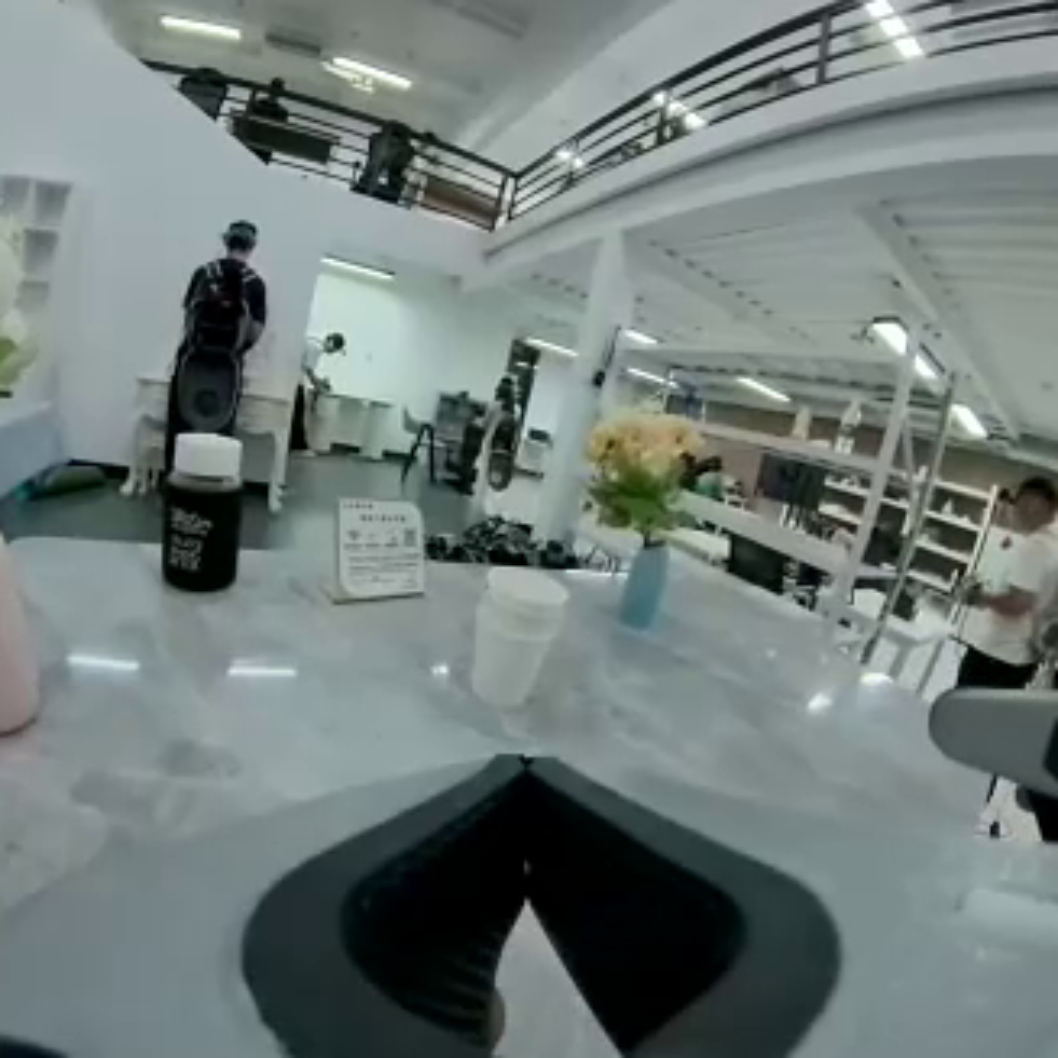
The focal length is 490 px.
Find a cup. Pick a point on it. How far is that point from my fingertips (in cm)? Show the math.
Where the fingertips would meet: at (562, 742), depth ≈ 11.0 cm
Cup: at (516, 639), depth ≈ 39.9 cm
Forward = object depth - fingertip depth = 39.9 - 11.0 = 28.9 cm
Right of the fingertips ≈ -1.8 cm
Down from the fingertips ≈ 4.8 cm
Straight-line distance = sqrt(forward^2 + right^2 + down^2) = sqrt(28.9^2 + (-1.8)^2 + 4.8^2) = 29.4 cm
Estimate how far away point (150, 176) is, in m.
2.25
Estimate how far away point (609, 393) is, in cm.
322.2
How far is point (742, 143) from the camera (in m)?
2.07
